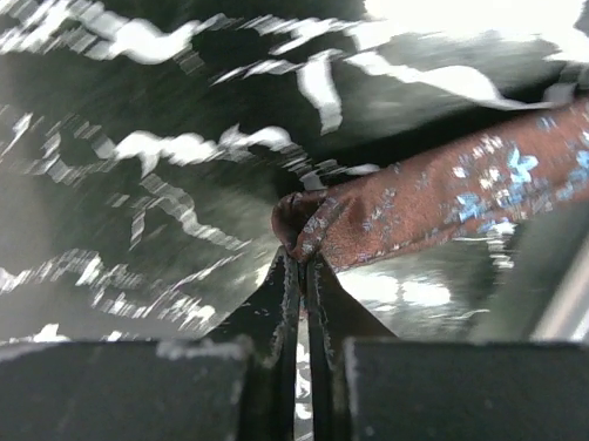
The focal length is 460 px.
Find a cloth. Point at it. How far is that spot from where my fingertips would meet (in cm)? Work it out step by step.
Where the fingertips would meet: at (304, 260), depth ≈ 14.9 cm
Cloth: at (535, 163), depth ≈ 13.5 cm
Forward = object depth - fingertip depth = 13.5 - 14.9 = -1.4 cm
Right of the fingertips ≈ 6.9 cm
Down from the fingertips ≈ -3.0 cm
Distance = √(forward² + right² + down²) = √((-1.4)² + 6.9² + (-3.0)²) = 7.7 cm
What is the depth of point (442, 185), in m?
0.140
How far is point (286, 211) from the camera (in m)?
0.151
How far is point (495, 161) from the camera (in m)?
0.137
